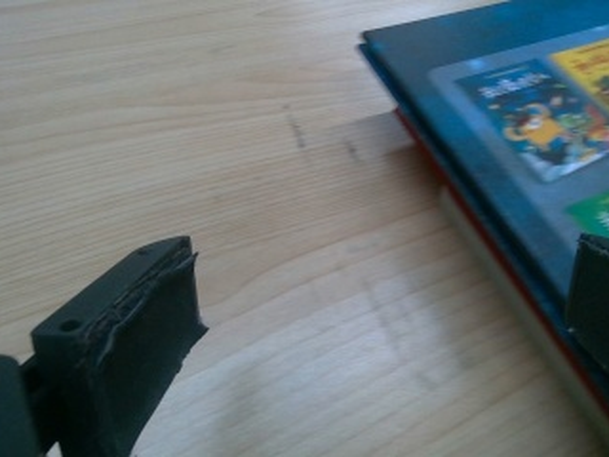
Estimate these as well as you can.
### How far from the camera would you say pixel column 514, row 225 is?
Options: 12.6 cm | 2.7 cm | 5.9 cm
12.6 cm

### Which sits further from the lens, pixel column 286, row 301 or pixel column 185, row 258?
Options: pixel column 286, row 301 | pixel column 185, row 258
pixel column 286, row 301

### Compare the depth of pixel column 545, row 212 and pixel column 265, row 54. Which is farther?
Options: pixel column 265, row 54 | pixel column 545, row 212
pixel column 265, row 54

### Given 30 cm, is pixel column 510, row 179 nearer the camera than that?
Options: No | Yes
Yes

### How much distance separates the camera from pixel column 505, row 358?
Options: 4.8 cm | 13.8 cm | 8.1 cm
13.8 cm

